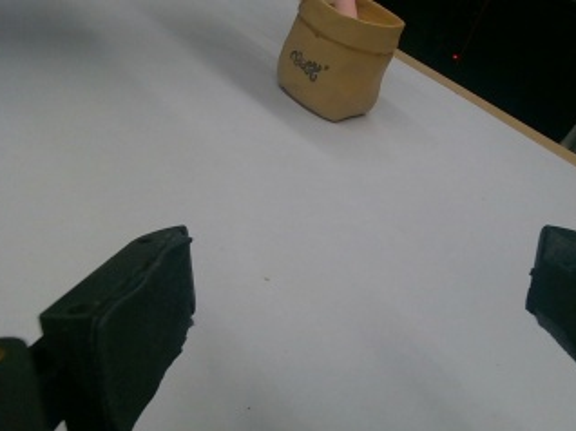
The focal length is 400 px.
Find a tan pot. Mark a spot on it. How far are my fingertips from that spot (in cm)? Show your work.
Where the fingertips would meet: pixel (360, 240), depth ≈ 11.2 cm
Tan pot: pixel (339, 47), depth ≈ 27.3 cm
Forward = object depth - fingertip depth = 27.3 - 11.2 = 16.1 cm
Right of the fingertips ≈ -0.1 cm
Down from the fingertips ≈ -12.4 cm
Straight-line distance = sqrt(forward^2 + right^2 + down^2) = sqrt(16.1^2 + (-0.1)^2 + (-12.4)^2) = 20.3 cm
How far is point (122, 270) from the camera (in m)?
0.073
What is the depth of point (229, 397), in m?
0.137
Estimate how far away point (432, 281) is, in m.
0.208
